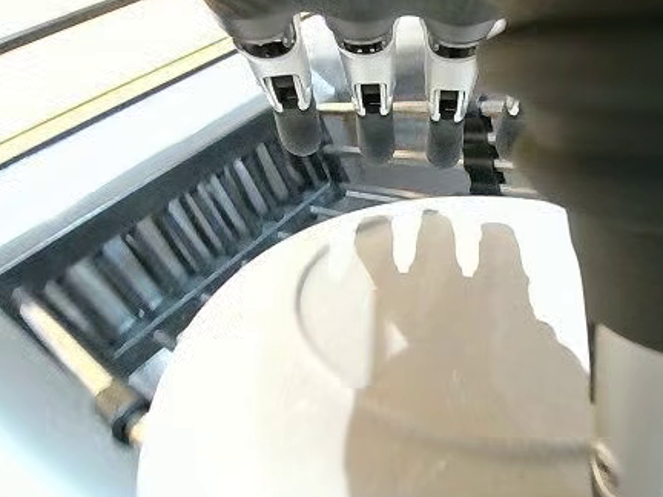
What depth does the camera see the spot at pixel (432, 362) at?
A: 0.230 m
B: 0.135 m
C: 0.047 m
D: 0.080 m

B

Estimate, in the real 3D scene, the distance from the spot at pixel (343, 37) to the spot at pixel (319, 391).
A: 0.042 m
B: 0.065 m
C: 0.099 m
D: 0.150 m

C

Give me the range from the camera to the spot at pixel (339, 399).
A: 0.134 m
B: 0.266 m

A

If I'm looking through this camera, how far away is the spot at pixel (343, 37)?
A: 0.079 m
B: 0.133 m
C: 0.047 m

B

